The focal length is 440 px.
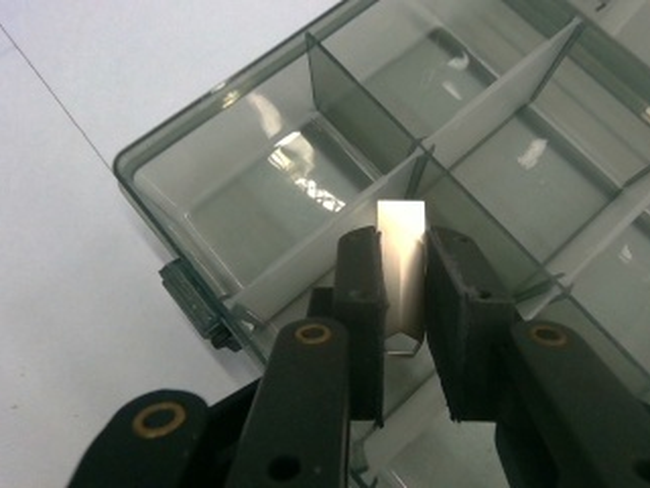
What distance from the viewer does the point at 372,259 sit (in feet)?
0.284

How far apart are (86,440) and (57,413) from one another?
1.2 cm

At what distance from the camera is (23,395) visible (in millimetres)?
144

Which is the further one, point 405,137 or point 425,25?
point 425,25

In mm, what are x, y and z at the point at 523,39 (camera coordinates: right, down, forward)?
(78, -81, 167)

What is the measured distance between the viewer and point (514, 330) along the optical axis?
0.067 m

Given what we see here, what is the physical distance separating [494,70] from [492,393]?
0.136 meters

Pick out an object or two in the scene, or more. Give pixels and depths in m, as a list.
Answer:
- small flat metal plate [401, 255]: 0.095 m
- latch [196, 303]: 0.116 m

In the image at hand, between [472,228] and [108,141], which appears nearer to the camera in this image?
[472,228]

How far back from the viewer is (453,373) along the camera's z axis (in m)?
0.075

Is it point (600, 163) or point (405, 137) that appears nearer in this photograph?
point (405, 137)

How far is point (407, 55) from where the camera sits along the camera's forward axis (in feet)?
0.551

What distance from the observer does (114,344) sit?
0.146 meters

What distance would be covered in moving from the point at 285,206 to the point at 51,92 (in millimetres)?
101

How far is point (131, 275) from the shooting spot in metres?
0.152

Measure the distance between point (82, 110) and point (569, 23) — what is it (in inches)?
6.69

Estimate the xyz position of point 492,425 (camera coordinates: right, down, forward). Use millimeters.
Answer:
(52, 56, 131)

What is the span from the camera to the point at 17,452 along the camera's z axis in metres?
0.139
